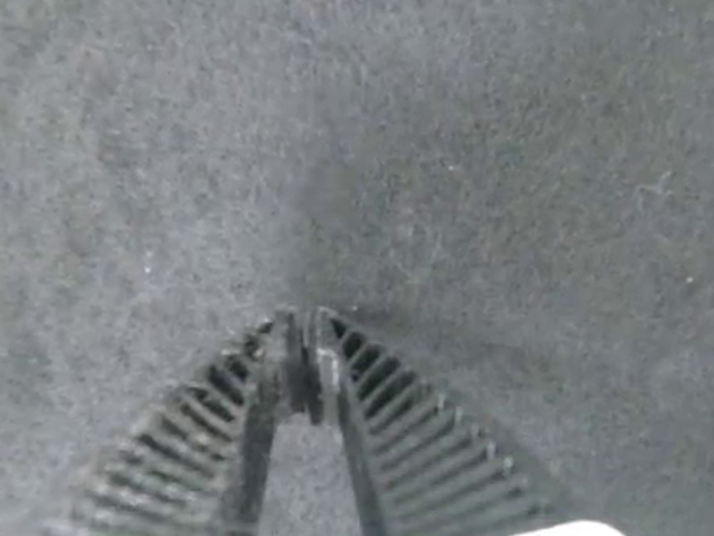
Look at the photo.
From where the picture was taken, point (99,306) is about 5.1 inches away.
Point (212,318) and point (277,368) sit about 0.9 inches from each other.
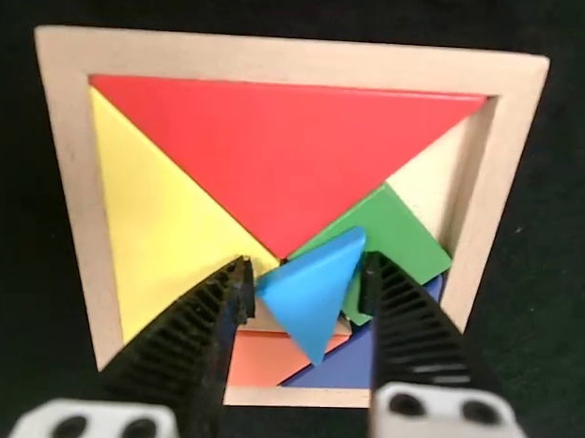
From where the picture was taken, point (173,392) is about 3.2 inches away.
Point (173,392) and point (410,23) sit about 3.8 inches from each other.
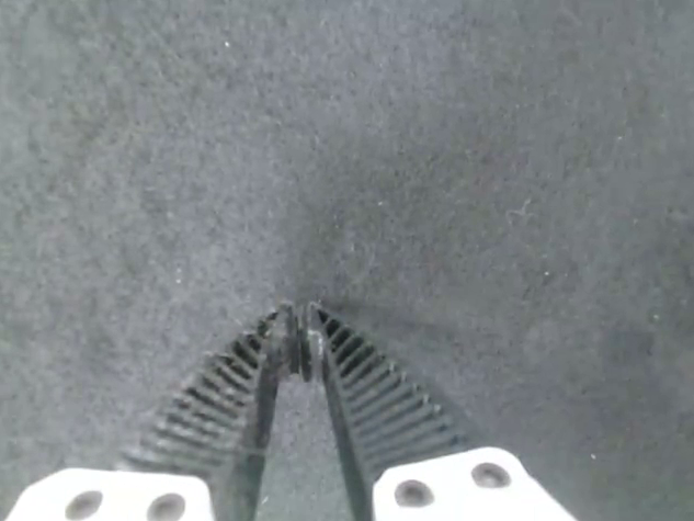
From where the picture was taken, point (350,395) is about 3.8 inches away.
Point (350,395) and point (298,33) sit about 3.2 inches from each other.
